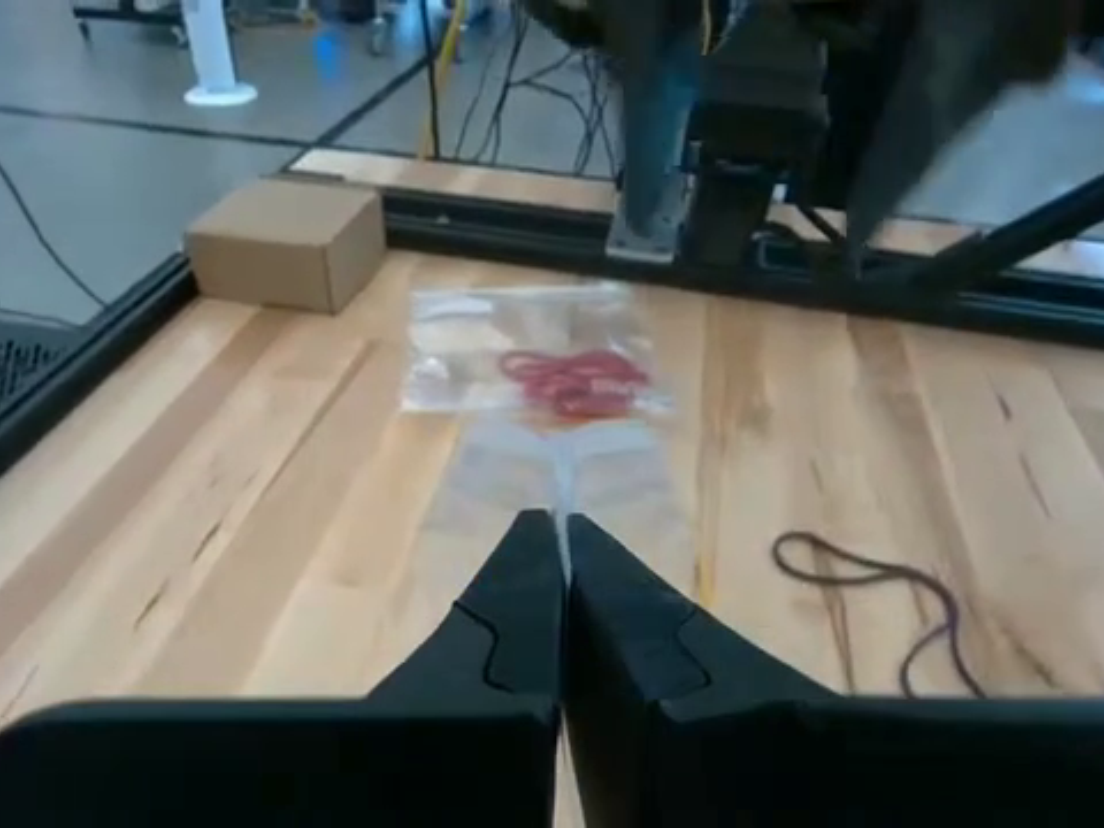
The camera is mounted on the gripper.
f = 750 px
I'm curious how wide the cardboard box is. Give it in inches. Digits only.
5.5
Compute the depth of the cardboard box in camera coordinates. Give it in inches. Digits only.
19.7
